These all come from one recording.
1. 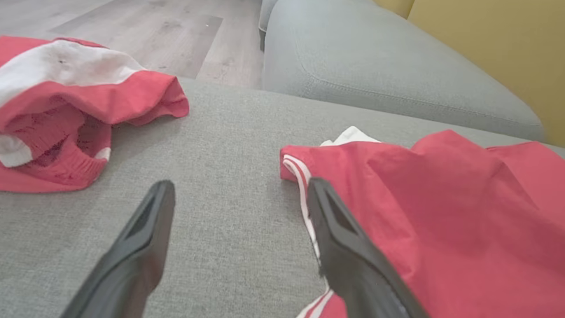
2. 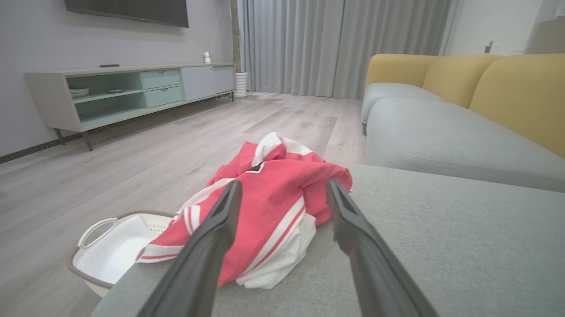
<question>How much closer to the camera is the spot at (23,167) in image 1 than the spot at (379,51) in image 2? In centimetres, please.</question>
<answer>309.4 cm</answer>
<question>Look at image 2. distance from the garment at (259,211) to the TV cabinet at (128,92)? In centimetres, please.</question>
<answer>193.5 cm</answer>
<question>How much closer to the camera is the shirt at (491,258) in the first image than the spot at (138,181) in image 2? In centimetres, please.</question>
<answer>85.4 cm</answer>
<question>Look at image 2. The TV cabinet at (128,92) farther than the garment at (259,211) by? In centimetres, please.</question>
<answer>141.0 cm</answer>
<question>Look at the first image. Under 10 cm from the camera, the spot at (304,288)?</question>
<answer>No</answer>
